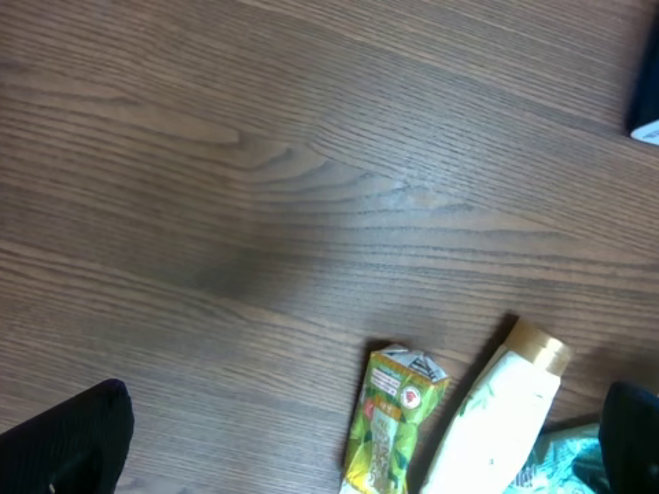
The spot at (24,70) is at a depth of 31.7 cm.
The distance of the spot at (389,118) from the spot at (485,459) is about 27.4 cm.
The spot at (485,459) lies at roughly 33.8 cm from the camera.
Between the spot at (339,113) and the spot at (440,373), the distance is 20.7 cm.
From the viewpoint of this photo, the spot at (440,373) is 31.9 cm away.
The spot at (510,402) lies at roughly 33.3 cm from the camera.
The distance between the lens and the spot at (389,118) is 33.9 cm.
